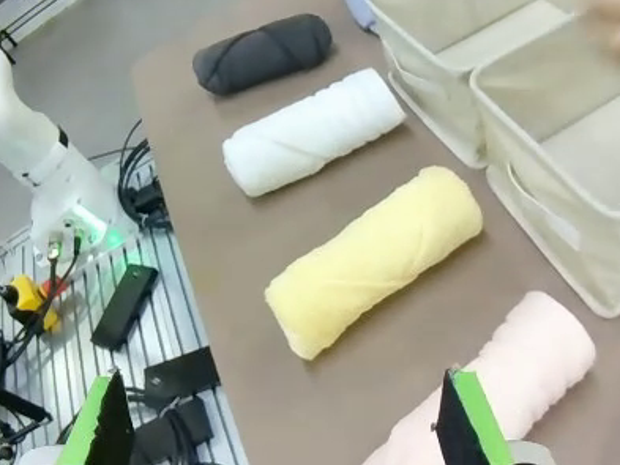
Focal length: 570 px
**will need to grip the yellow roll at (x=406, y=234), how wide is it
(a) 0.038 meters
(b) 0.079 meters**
(b)

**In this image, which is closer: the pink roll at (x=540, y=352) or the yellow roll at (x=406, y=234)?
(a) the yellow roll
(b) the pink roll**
(b)

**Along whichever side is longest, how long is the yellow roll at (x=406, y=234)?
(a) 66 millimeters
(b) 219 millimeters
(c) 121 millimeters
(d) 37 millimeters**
(b)

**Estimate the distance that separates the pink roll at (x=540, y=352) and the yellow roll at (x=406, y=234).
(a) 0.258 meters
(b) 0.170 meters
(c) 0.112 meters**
(b)

